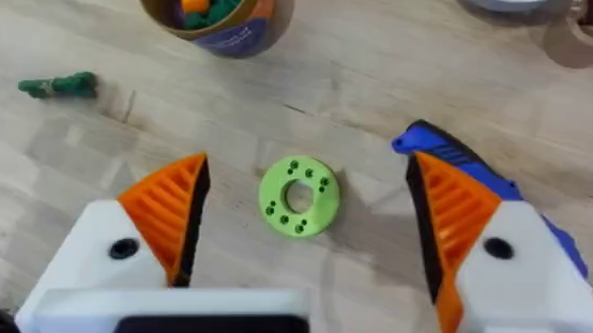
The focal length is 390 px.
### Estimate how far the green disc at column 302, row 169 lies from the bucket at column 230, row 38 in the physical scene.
16.3 cm.

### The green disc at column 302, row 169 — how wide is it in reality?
8.9 cm.

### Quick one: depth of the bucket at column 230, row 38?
42.5 cm.

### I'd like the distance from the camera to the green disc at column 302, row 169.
42.7 cm.

